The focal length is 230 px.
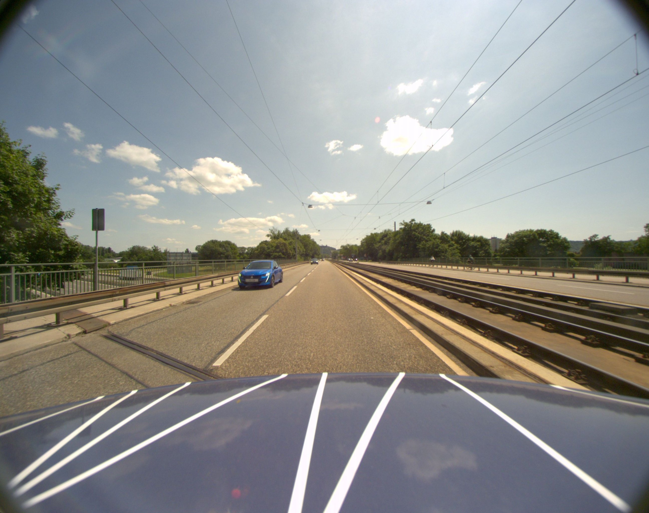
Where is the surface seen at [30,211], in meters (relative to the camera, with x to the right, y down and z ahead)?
(-10.30, -1.67, 7.96)

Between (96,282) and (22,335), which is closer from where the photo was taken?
(22,335)

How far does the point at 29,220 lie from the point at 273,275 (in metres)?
9.17

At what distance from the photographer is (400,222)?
62259mm

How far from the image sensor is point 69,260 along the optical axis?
10487mm

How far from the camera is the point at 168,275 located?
13630 mm

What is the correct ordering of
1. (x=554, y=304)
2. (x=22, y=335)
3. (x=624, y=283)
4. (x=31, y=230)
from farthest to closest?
(x=624, y=283)
(x=31, y=230)
(x=554, y=304)
(x=22, y=335)

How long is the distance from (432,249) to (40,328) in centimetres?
5551

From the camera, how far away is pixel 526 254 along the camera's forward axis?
71322 mm

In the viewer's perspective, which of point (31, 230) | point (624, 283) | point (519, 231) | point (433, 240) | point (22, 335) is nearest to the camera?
point (22, 335)

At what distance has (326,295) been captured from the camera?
10049mm

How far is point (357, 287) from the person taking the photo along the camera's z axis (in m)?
12.3

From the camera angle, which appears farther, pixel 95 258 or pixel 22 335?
pixel 95 258

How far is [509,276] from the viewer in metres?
19.6

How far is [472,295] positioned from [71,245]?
17.3 meters

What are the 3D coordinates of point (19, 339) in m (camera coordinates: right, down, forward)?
(-6.34, 1.66, 4.72)

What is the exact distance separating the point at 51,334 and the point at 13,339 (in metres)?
0.60

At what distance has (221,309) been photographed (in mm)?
7573

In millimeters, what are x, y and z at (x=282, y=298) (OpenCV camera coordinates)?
(-1785, 1600, 9285)

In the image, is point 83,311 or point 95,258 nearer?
point 83,311

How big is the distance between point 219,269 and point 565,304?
21342mm

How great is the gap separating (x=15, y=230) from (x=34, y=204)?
135 cm

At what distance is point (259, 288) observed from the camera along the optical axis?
41.5ft
